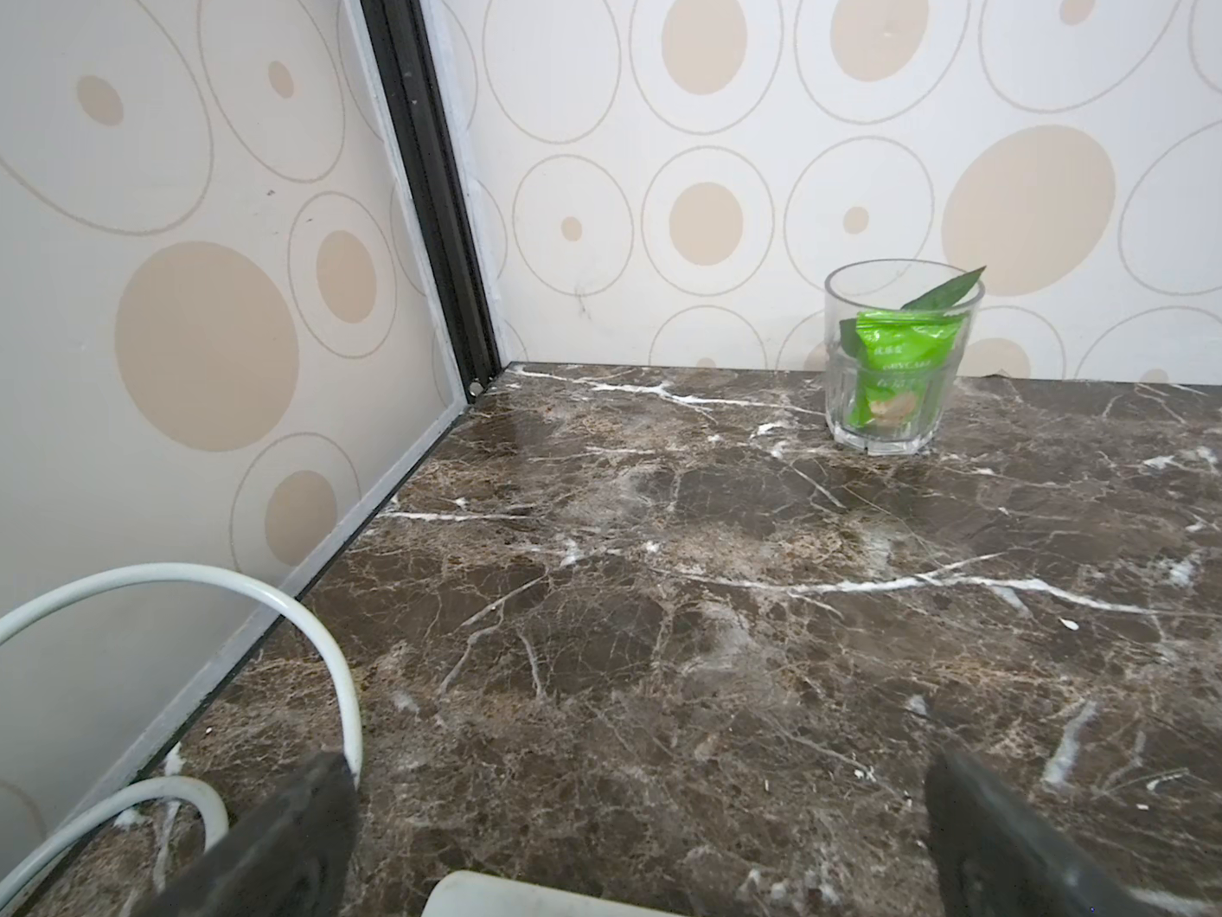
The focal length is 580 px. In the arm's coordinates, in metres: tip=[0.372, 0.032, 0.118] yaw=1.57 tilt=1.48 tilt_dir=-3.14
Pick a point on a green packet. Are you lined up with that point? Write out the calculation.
Green packet: pixel (908, 358)
Spot straight below the gripper: below the image
Offset right in the image ≈ 0.145 m
Offset up in the image ≈ 0.244 m
Image right, in the arm's axes = (cos(yaw), sin(yaw)) = (cos(1.57), sin(1.57)) = (0.001, 1.000)
Image up, in the arm's axes = (-sin(yaw), cos(yaw)) = (-1.000, 0.001)
Move = offset right · image right + offset up · image up = 0.145 · (0.001, 1.000) + 0.244 · (-1.000, 0.001) = (-0.244, 0.145) m
Target = tip + move = (0.372, 0.032) + (-0.244, 0.145) = (0.128, 0.177) m
Length of the move = √((-0.244)² + 0.145²) = 0.284 m
Lined up (within 0.02 m)? 0.284 ≥ 0.02, so no
